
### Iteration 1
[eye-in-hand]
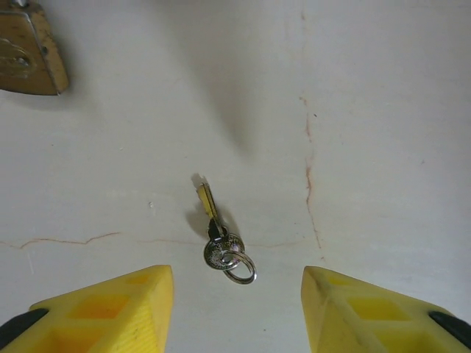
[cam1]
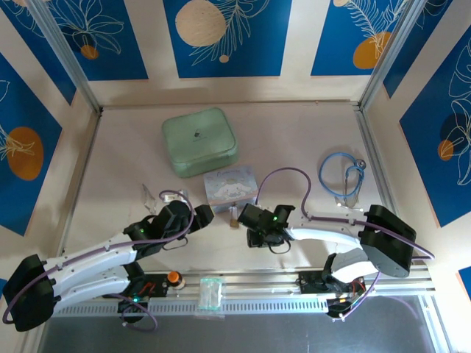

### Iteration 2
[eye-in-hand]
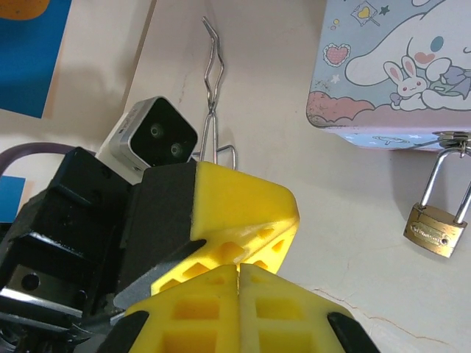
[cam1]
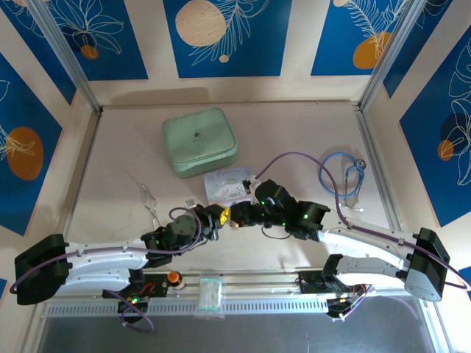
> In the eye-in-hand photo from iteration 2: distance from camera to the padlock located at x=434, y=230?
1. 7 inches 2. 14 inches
1
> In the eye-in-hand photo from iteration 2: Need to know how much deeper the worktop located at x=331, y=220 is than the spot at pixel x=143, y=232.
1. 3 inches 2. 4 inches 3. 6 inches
3
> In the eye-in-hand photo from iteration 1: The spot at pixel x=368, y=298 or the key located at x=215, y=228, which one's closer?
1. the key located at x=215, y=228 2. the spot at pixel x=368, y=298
2
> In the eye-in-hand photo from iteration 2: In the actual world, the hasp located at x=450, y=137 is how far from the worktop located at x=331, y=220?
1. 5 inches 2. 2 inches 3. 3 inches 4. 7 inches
1
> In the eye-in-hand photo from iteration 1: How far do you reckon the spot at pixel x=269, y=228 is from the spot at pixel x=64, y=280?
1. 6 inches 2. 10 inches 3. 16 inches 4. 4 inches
4
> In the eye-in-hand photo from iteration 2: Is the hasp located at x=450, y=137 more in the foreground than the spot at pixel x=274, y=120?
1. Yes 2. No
1
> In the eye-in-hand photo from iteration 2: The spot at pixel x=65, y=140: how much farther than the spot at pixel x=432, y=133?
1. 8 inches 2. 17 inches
2
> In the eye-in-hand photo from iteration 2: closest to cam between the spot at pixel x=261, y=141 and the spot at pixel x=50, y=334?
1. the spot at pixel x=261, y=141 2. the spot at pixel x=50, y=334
2
